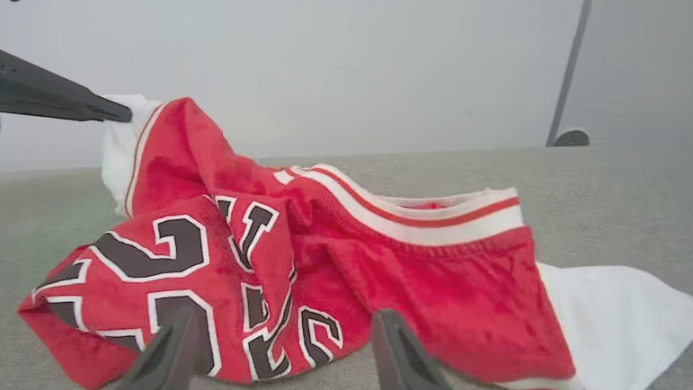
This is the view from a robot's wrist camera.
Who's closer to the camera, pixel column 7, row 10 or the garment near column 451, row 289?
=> The garment near column 451, row 289
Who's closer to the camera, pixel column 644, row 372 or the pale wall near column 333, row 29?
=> Pixel column 644, row 372
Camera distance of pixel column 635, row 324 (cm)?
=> 22.7 centimeters
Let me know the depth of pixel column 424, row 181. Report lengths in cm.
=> 36.0 centimeters
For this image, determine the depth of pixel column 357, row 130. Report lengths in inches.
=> 23.6 inches
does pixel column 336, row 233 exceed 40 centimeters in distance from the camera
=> No
